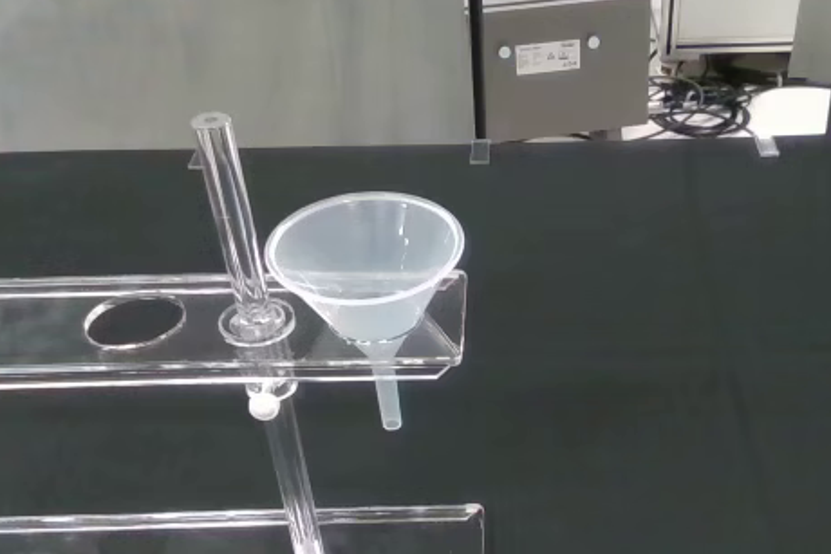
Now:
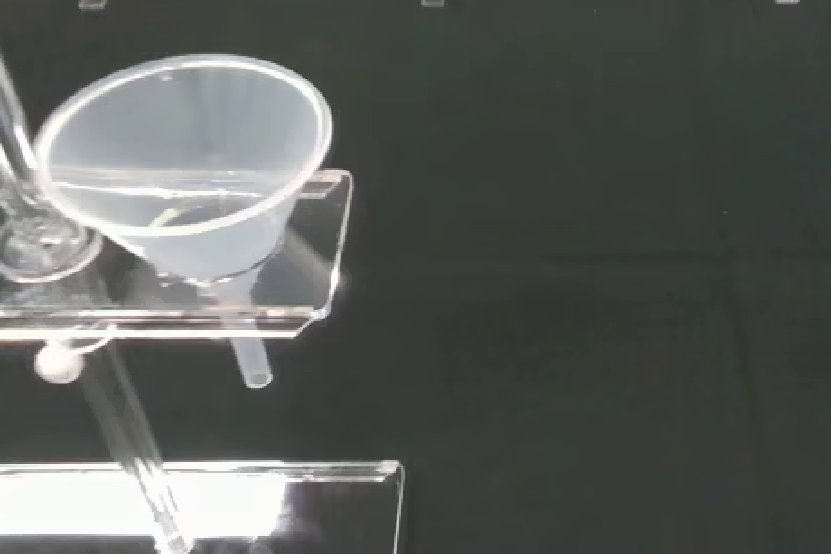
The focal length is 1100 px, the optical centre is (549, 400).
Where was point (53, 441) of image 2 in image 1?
[208, 495]
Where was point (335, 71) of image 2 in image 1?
hidden
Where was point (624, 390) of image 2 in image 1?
[654, 450]
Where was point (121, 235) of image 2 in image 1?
[320, 303]
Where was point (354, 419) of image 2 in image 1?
[442, 475]
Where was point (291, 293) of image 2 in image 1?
[429, 351]
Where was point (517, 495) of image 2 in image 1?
[574, 528]
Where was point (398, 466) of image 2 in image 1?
[479, 507]
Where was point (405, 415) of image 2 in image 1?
[482, 472]
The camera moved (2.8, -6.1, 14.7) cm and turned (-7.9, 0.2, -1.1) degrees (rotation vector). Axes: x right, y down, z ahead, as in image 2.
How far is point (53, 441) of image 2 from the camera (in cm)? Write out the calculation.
Same point in image 1: (208, 495)
Lens distortion: small
Without the rotation = (208, 495) rotated by (7.9, -0.2, 1.1) degrees = (204, 336)
Shift in x = 204 - 53 = 151 px
Pixels from centre = 204 - 549 = -345 px
Depth = (focal length * move right - pixels from centre * move ahead) / shift = (1100 * 2.8 - (-345) * 14.7) / 151 = (3080 - (-5071.5)) / 151 = 8151.5 / 151 = 54.0 cm
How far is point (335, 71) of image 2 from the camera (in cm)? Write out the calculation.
Same point in image 1: hidden, so can't triangulate
Depth by eye ≈ 77.9 cm
